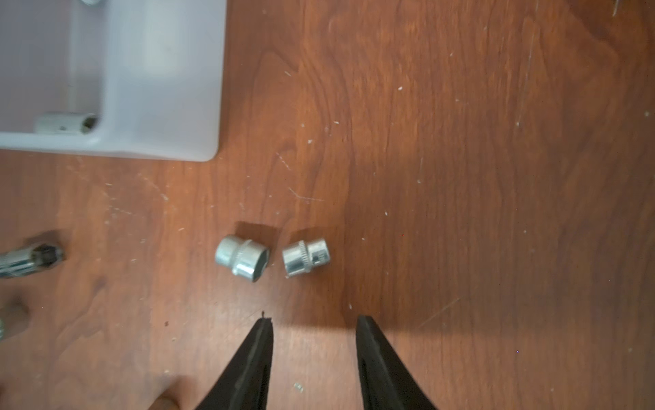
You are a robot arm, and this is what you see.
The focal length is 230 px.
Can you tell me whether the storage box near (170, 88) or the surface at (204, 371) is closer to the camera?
the storage box near (170, 88)
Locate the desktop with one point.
(461, 177)
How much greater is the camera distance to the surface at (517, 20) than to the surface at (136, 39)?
about 5.5cm
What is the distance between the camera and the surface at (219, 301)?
about 13.0cm
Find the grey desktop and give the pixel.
not in this picture
